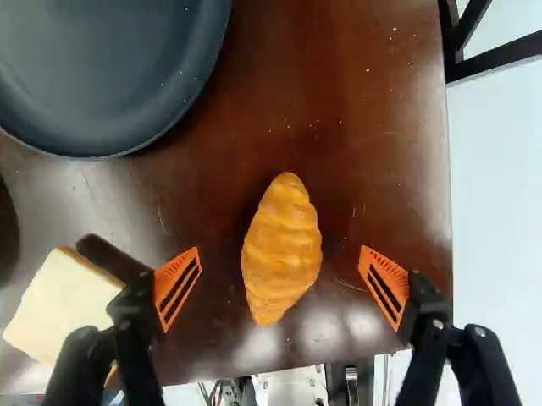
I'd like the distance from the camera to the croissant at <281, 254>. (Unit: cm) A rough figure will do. 15 centimeters
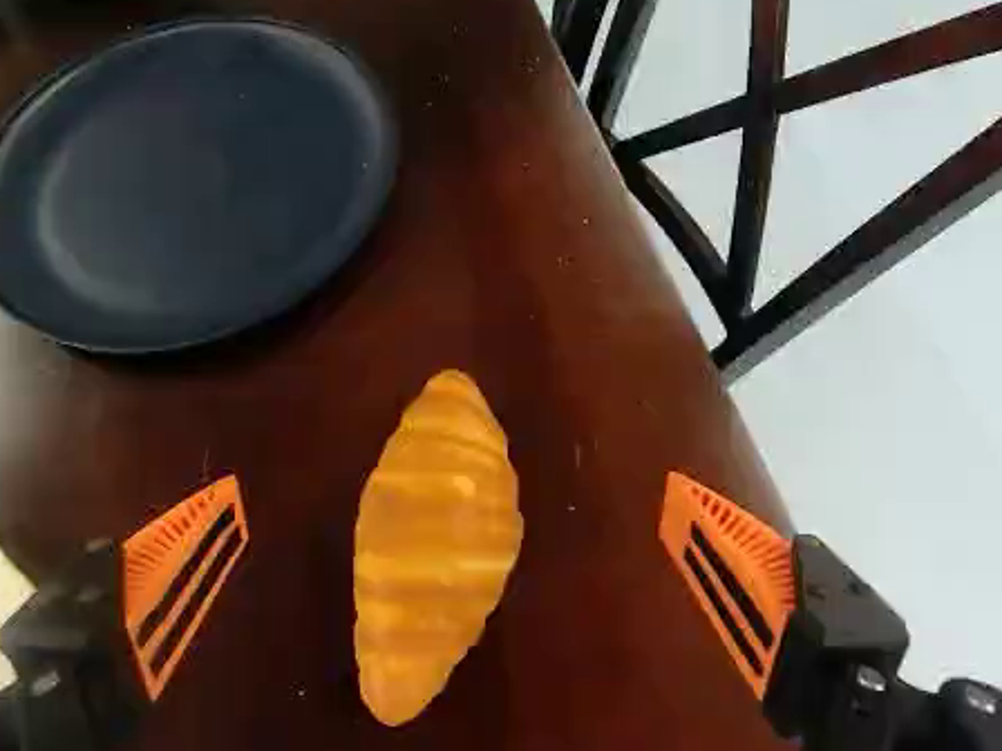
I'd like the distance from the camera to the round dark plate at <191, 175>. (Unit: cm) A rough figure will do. 33 centimeters
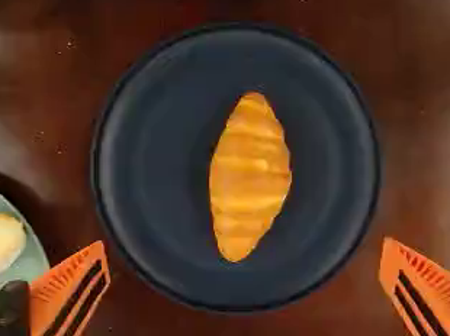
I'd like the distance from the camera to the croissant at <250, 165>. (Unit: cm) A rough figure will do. 27 centimeters
